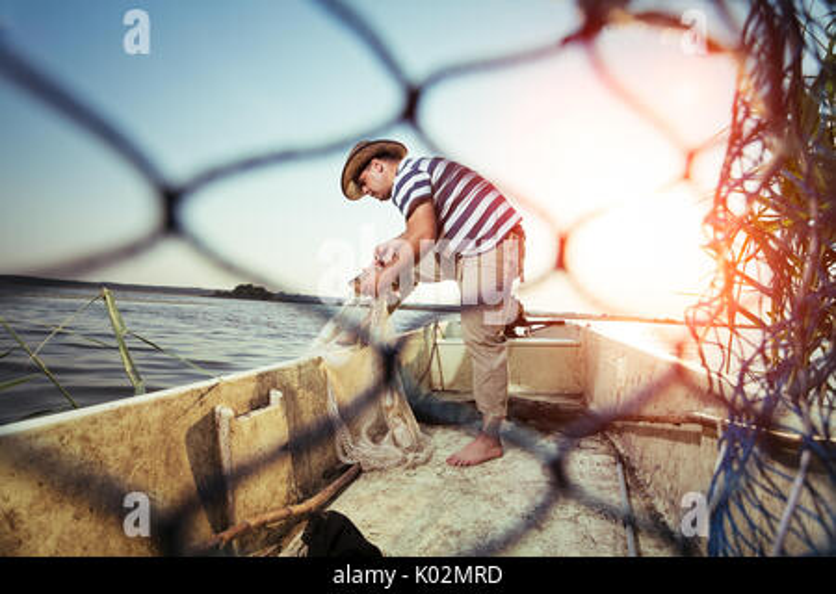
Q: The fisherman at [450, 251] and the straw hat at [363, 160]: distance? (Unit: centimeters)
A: approx 62.0 centimeters
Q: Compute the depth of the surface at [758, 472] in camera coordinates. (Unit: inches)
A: Somewhere near 52.6 inches.
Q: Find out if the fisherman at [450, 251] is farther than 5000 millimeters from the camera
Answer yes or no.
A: no
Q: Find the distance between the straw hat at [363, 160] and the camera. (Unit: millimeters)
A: The depth is 2474 millimeters.
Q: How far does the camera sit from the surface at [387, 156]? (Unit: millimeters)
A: Roughly 2515 millimeters from the viewpoint.
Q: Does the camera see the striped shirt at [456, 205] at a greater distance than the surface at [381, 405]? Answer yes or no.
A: no
